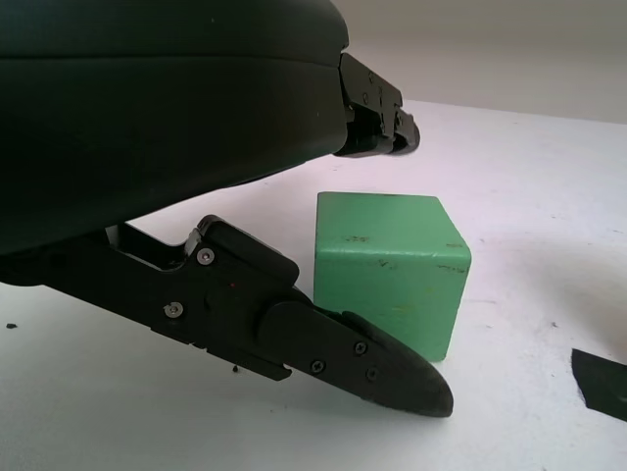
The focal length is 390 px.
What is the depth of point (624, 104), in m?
0.447
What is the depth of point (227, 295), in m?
0.085
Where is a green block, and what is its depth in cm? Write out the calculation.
Location: (393, 257)
Edge pixels: (315, 273), (465, 280)
Span in the image = √((465 - 315)² + (280 - 273)²) = 150 px
Actual span ≈ 4.8 cm
Distance from the camera = focal length · actual span / span in the image = 390 · 4.8 / 150 = 12.5 cm
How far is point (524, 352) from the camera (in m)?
0.154
